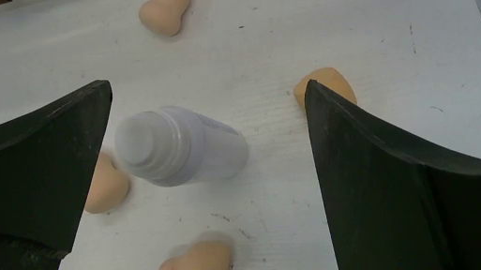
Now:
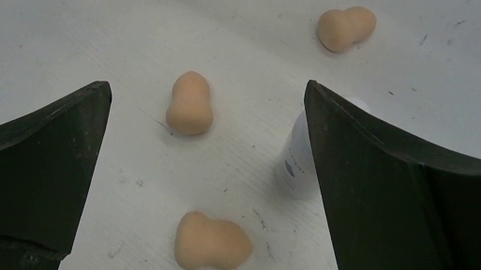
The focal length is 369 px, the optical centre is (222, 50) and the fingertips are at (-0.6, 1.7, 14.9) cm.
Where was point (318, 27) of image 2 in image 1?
[147, 26]
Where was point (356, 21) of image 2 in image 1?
out of view
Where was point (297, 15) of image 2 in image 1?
[128, 28]
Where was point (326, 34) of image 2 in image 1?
[155, 28]
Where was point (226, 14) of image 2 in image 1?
[76, 78]
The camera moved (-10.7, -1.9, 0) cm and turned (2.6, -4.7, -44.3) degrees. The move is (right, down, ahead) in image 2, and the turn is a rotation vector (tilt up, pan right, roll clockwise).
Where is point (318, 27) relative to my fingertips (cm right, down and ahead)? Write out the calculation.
In image 1: (147, 26)
Lens distortion: small
Corrected for the turn = (147, 26) rotated by (-2.6, 4.7, 44.3) degrees = (207, 8)
Parallax in x = 207 - 318 = -111 px
Pixels from centre = 207 - 222 = -15 px
Depth = (focal length × move right - pixels from centre × move ahead) / parallax = (369 × (-10.7) - (-15) × 0) / (-111) = (-3948.3 - 0) / (-111) = -3948.3 / (-111) = 35.6 cm
Right of the camera = (x - centre x) × depth / focal length = (318 - 222) × 35.6 / 369 = 9.3 cm
Down from the camera = (y - centre y) × depth / focal length = (27 - 50) × 35.6 / 369 = -2.2 cm
From the fingertips = (right, down, depth) - fingertips = (9.3, -2.2, 35.6) - (-0.6, 1.7, 14.9) = (9.9, -3.9, 20.7) cm
If I closed now, would that point be between the fingertips? no
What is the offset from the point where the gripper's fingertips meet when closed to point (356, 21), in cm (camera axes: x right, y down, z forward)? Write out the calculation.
In image 1: out of view, so can't triangulate
Depth ≈ 33.0 cm
Right of the camera = (x - centre x) × depth / focal length = (356 - 222) × 33.0 / 369 = 12.0 cm
Down from the camera = (y - centre y) × depth / focal length = (21 - 50) × 33.0 / 369 = -2.6 cm
From the fingertips = (right, down, depth) - fingertips = (12.0, -2.6, 33.0) - (-0.6, 1.7, 14.9) = (12.6, -4.3, 18.1) cm
If I closed now, would that point be between the fingertips? no
